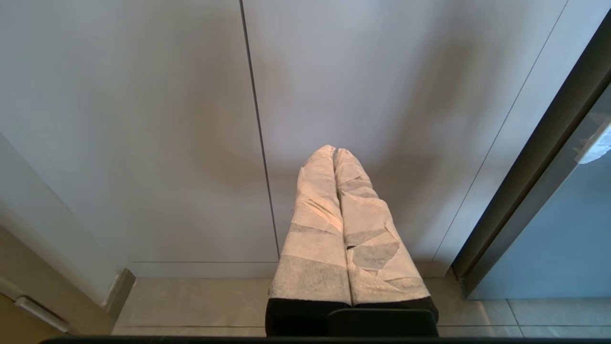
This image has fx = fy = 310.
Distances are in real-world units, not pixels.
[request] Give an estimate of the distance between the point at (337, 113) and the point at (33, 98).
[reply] 53.1 cm.
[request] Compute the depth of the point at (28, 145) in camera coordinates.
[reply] 60.9 cm.
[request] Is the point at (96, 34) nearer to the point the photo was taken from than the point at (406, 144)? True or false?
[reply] True.
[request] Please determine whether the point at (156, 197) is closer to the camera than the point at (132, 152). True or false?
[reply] False.
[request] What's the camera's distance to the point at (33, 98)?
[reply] 53.7 cm.
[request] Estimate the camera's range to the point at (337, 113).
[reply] 57.7 cm.
